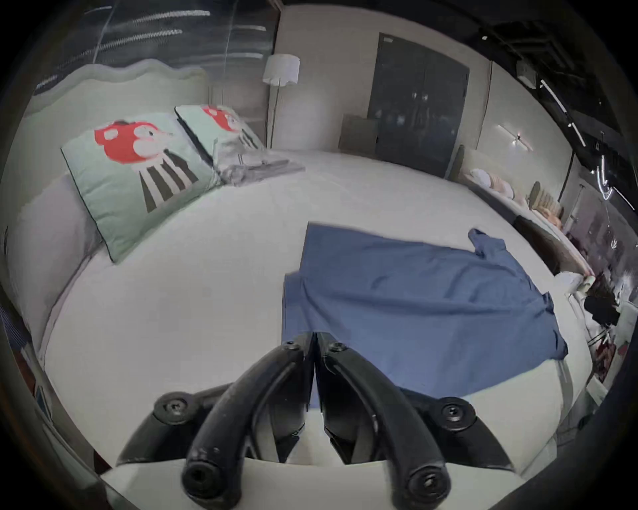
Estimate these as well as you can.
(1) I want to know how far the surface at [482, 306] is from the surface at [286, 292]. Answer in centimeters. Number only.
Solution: 34.4
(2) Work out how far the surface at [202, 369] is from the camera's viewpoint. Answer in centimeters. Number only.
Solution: 15.4
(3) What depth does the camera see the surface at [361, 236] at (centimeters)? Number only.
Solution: 36.8
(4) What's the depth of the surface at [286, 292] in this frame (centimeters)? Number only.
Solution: 25.1
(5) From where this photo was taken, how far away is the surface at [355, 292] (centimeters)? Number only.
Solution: 25.9
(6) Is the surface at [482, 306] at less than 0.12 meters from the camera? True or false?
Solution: False
